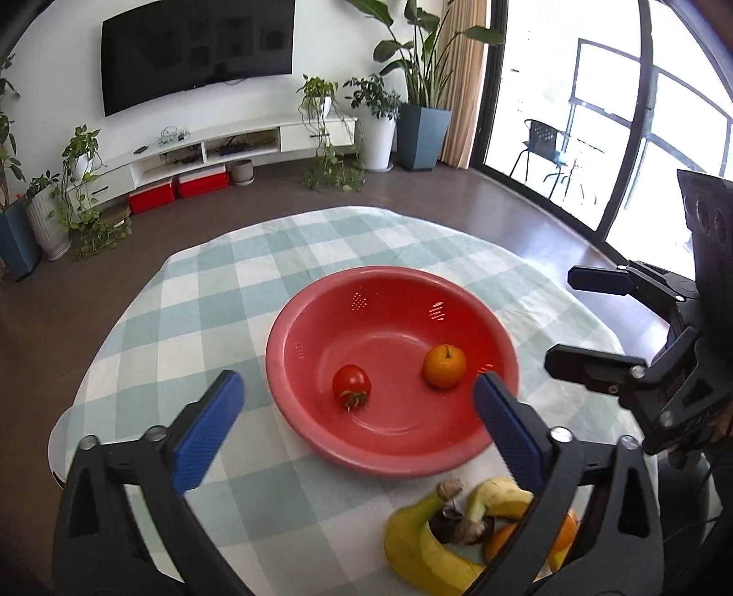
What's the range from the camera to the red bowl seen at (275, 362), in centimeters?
The estimated depth of the red bowl seen at (275, 362) from the camera is 18.9 centimeters.
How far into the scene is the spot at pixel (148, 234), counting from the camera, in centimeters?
Looking through the camera, the spot at pixel (148, 234) is about 128.4 centimeters away.
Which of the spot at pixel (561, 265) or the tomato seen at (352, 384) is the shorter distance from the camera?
From the camera's viewpoint, the closer of the spot at pixel (561, 265) and the tomato seen at (352, 384) is the tomato seen at (352, 384).
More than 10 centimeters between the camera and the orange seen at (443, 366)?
yep
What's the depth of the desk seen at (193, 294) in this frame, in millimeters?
The desk seen at (193, 294) appears at a camera distance of 308 millimeters.
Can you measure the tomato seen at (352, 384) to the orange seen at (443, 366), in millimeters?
Straight-line distance, the tomato seen at (352, 384) to the orange seen at (443, 366): 79 millimeters.
